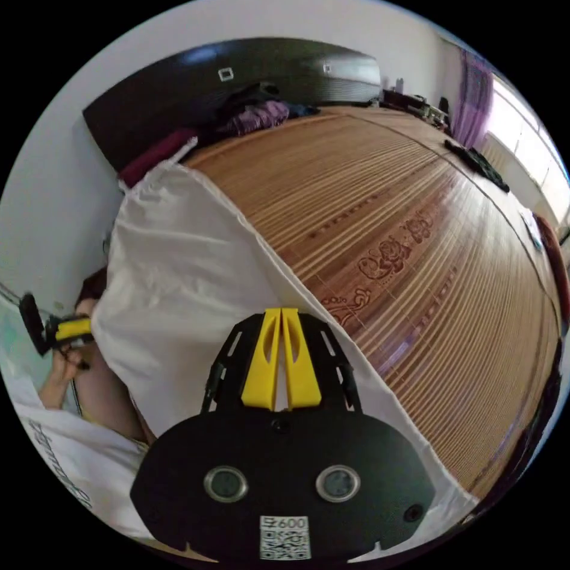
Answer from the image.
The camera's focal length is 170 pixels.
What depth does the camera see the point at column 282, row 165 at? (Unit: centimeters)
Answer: 42.1 cm
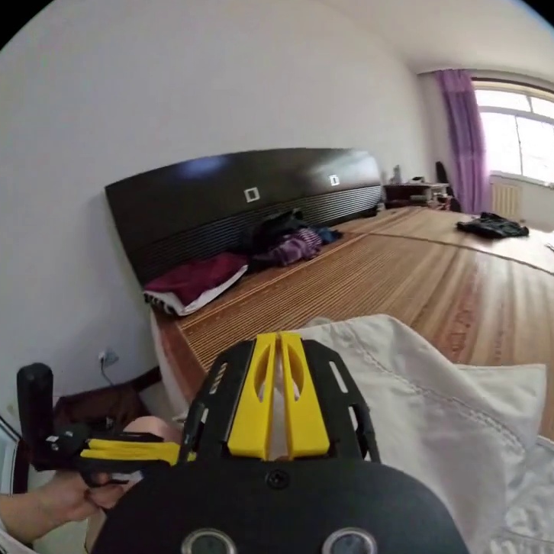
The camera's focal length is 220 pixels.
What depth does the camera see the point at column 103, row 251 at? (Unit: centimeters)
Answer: 112.3 cm
